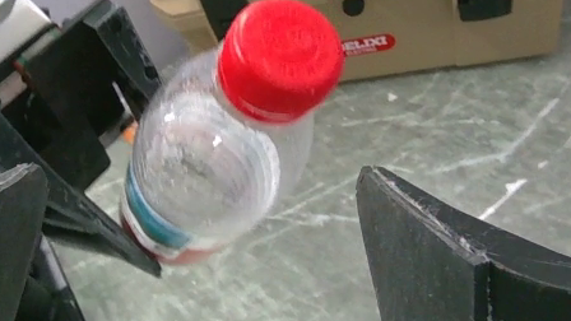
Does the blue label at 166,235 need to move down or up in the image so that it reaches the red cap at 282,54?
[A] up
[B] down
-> [A] up
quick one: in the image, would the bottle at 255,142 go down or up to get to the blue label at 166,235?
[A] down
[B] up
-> [A] down
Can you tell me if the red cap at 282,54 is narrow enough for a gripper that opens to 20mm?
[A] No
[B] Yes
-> [A] No
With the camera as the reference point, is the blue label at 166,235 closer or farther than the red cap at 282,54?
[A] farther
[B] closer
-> [A] farther
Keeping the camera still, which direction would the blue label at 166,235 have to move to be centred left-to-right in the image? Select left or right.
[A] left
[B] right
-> [B] right
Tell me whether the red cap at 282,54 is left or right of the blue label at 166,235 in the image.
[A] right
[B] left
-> [A] right
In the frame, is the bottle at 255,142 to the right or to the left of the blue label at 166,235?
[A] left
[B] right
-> [B] right
